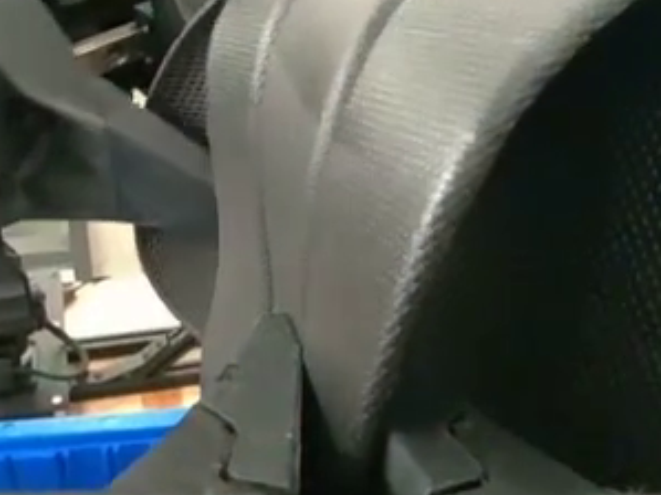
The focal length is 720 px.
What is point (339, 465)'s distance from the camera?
83 mm

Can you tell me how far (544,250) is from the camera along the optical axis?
0.490 feet

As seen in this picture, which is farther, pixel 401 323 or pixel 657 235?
pixel 657 235

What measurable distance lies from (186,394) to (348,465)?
2.189 feet

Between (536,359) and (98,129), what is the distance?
10.7 cm

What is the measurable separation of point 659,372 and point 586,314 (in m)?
0.017

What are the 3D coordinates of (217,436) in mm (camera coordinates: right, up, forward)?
(-11, -18, 68)

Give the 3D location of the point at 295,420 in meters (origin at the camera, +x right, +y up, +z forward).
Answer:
(-0.004, -0.017, 0.073)

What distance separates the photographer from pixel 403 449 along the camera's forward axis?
0.068 m

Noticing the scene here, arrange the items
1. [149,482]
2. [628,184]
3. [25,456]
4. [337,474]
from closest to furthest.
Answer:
[149,482]
[337,474]
[628,184]
[25,456]

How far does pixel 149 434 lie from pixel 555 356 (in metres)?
0.367

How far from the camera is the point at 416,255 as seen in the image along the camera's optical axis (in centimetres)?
7.2

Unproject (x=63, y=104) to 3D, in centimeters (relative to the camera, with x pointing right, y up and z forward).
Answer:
(-6.1, 3.2, 15.6)

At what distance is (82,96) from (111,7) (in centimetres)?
4.2

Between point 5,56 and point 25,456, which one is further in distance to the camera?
point 25,456

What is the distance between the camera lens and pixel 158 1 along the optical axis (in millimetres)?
189

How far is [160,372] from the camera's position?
28.38 inches

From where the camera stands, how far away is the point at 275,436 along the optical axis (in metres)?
0.069

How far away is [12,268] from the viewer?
600mm

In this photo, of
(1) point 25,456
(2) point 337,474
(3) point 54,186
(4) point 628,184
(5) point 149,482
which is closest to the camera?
(5) point 149,482

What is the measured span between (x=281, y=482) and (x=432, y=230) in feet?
0.091

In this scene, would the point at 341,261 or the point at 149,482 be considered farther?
the point at 341,261

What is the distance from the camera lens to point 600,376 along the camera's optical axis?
0.149 m
